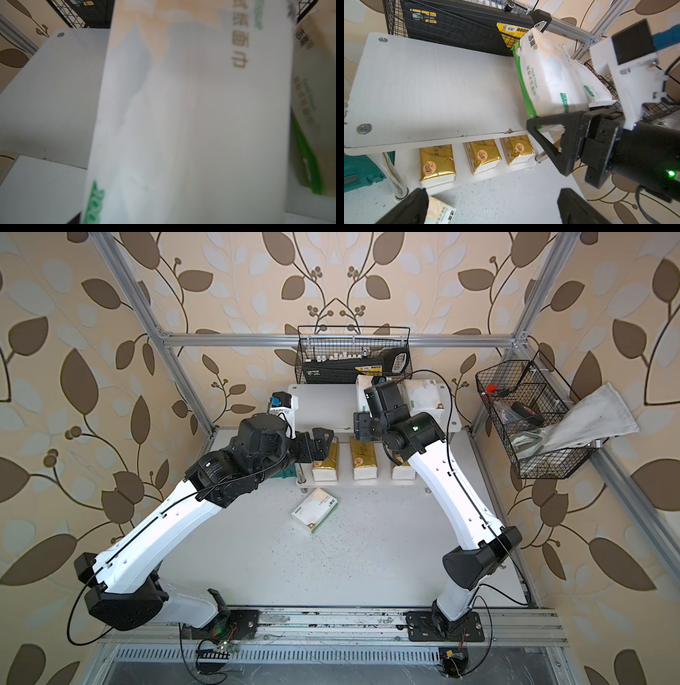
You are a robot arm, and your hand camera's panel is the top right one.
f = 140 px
[request] left/right distance from the fingertips to the held pack located at <543, 78>
[reply] 6.8 centimeters right
[request] Give the depth of the held pack located at <543, 78> relative to the camera.
[reply] About 18.9 centimeters
[request] Would the jaws have to travel up or down in the wrist-cam image to be aimed directly at the held pack located at <543, 78>?
[reply] Up
